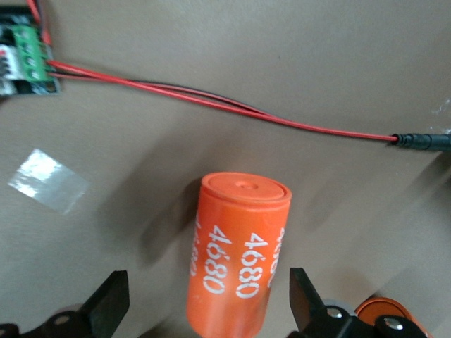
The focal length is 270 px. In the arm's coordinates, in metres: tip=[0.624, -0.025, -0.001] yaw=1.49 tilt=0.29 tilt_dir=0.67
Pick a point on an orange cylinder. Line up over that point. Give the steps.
Orange cylinder: at (237, 257)
Where the gripper would land: (210, 275)
Gap right in the image ≈ 0.009 m
Gap up in the image ≈ 0.034 m
Image right, in the arm's axes = (cos(yaw), sin(yaw)) = (cos(1.49), sin(1.49)) = (0.081, 0.997)
Image up, in the arm's axes = (-sin(yaw), cos(yaw)) = (-0.997, 0.081)
Move = gap right × image right + gap up × image up = 0.009 × (0.081, 0.997) + 0.034 × (-0.997, 0.081) = (-0.033, 0.012) m
Target = tip + move = (0.624, -0.025) + (-0.033, 0.012) = (0.591, -0.013) m
Distance to move = √((-0.033)² + 0.012²) = 0.035 m
Lined up before the move (within 0.02 m)? 0.035 ≥ 0.02, so no
